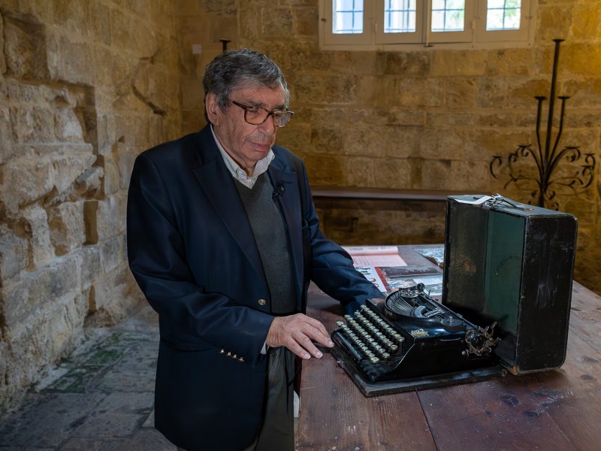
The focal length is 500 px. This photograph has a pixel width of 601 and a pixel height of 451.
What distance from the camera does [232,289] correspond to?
1.47m

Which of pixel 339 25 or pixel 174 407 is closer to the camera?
pixel 174 407

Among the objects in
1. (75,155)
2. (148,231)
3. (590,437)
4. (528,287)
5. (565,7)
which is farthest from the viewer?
(565,7)

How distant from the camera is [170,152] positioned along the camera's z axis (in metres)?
1.50

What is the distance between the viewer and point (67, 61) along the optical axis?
9.20 ft

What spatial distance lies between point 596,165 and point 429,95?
4.99 feet

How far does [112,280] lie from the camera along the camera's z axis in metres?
3.43

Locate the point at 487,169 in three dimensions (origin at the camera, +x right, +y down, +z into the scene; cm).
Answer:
(165, -49, 446)

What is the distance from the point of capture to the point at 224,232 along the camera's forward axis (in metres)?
1.45

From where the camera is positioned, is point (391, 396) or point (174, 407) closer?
point (391, 396)

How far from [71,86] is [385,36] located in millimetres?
2694

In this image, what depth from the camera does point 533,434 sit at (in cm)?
96

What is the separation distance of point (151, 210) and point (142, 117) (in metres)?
2.73

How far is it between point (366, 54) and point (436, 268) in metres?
2.95

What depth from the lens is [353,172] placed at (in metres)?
4.65

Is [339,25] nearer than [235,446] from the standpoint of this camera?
No

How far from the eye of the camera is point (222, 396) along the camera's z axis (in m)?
1.47

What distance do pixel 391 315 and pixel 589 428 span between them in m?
0.46

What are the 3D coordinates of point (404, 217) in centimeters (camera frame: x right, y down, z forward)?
(96, -7, 467)

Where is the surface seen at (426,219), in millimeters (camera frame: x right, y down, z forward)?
(1157, -52, 4639)

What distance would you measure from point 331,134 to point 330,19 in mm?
1004

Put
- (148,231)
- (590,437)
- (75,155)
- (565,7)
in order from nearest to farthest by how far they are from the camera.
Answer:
(590,437)
(148,231)
(75,155)
(565,7)

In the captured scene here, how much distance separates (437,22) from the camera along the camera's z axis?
4.34m
